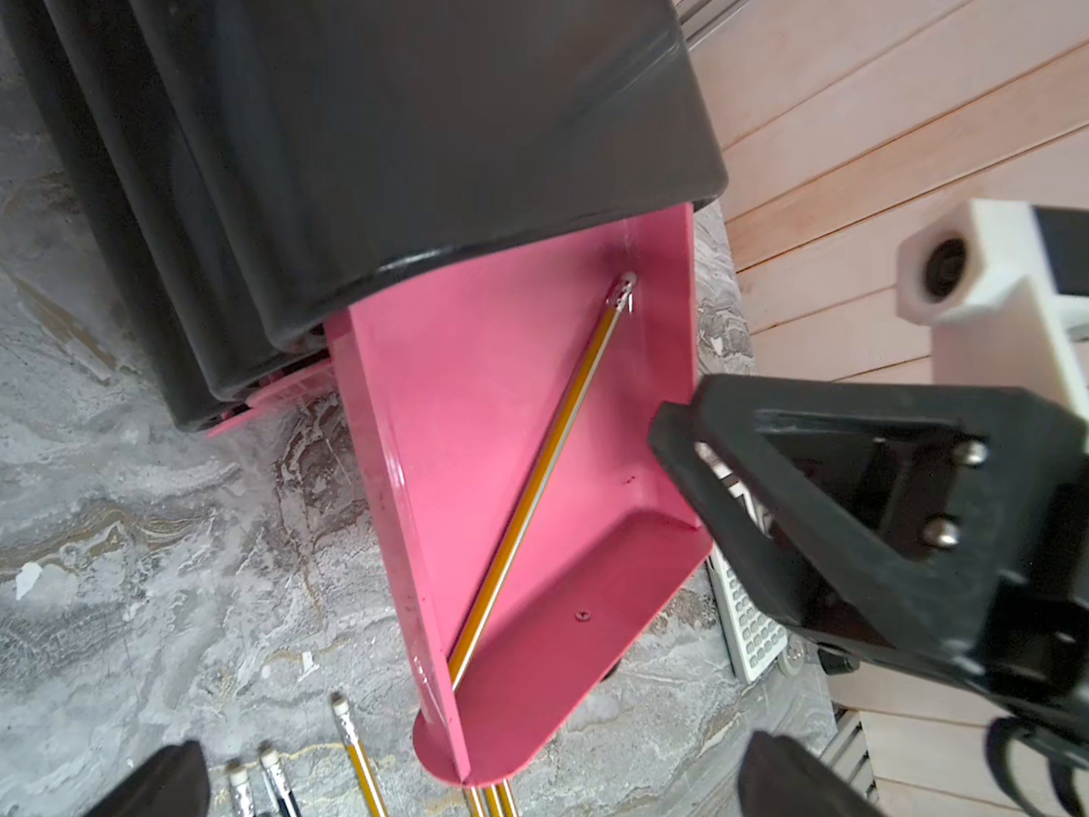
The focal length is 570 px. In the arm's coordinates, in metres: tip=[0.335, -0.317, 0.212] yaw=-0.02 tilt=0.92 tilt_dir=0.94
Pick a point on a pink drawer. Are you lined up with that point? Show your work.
Pink drawer: pixel (469, 374)
Where the gripper would land if lowered vertically: (201, 653)
Error right in the image ≈ 0.052 m
Error up in the image ≈ 0.094 m
Image right, in the arm's axes = (cos(yaw), sin(yaw)) = (cos(-0.02), sin(-0.02)) = (1.000, -0.020)
Image up, in the arm's axes = (-sin(yaw), cos(yaw)) = (0.020, 1.000)
Move = error right · image right + error up · image up = 0.052 · (1.000, -0.020) + 0.094 · (0.020, 1.000) = (0.054, 0.093) m
Target = tip + move = (0.335, -0.317) + (0.054, 0.093) = (0.389, -0.224) m
Length of the move = √(0.054² + 0.093²) = 0.108 m
Lined up (within 0.02 m)? 0.108 ≥ 0.02, so no
